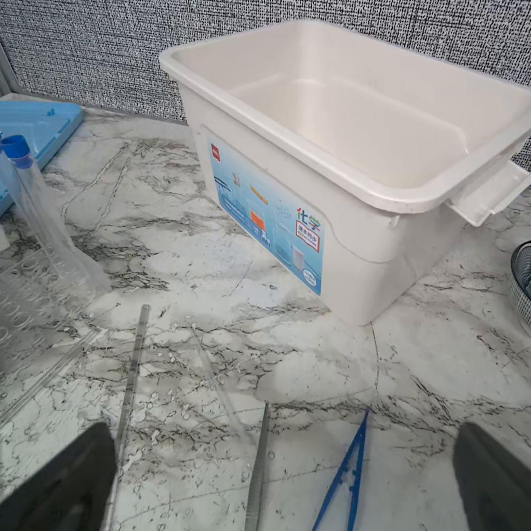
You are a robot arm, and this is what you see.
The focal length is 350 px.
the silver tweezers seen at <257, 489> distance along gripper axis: 3.5 in
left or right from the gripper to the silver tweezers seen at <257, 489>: Left
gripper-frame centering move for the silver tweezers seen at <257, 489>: 0.7 in left, then 6.7 in down
